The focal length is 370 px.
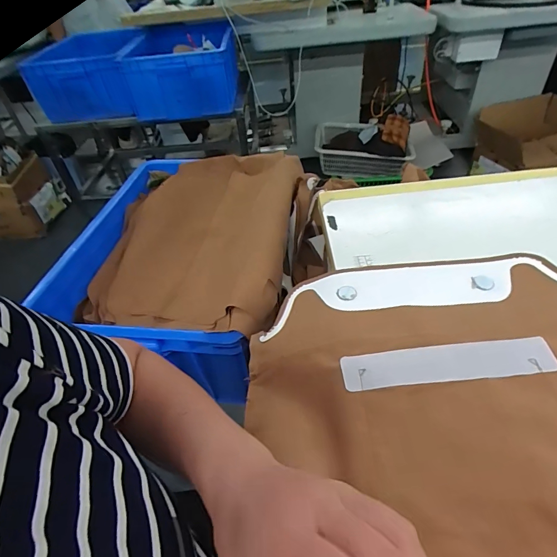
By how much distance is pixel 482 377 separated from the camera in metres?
0.34

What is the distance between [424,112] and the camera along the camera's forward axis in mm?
2401

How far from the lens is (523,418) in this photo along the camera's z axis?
1.018 feet

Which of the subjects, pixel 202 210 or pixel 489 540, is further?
pixel 202 210

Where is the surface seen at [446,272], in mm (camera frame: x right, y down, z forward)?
(200, -8, 437)

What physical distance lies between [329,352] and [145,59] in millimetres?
1274

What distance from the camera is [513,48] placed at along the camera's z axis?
158.5cm

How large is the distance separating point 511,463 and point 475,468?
2.8 centimetres

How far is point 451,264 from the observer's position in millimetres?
444

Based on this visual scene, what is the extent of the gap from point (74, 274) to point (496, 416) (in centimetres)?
66.9

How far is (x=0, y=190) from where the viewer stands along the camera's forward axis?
176.6 cm

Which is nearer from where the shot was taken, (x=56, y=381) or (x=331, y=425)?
(x=56, y=381)

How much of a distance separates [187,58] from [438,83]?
1486mm

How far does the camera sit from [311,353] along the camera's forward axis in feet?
1.25

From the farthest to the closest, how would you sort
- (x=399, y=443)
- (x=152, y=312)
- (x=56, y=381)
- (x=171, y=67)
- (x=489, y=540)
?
1. (x=171, y=67)
2. (x=152, y=312)
3. (x=399, y=443)
4. (x=489, y=540)
5. (x=56, y=381)

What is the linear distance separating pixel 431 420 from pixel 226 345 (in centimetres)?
27.6

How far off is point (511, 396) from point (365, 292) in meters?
0.17

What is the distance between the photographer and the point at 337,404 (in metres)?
0.33

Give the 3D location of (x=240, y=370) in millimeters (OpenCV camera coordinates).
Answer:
(-53, 130, 521)

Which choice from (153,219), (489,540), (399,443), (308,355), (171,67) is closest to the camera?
(489,540)

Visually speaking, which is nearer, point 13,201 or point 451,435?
point 451,435

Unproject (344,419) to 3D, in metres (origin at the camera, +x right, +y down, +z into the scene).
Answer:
(0.058, 0.123, 0.322)

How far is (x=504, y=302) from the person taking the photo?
39.9cm
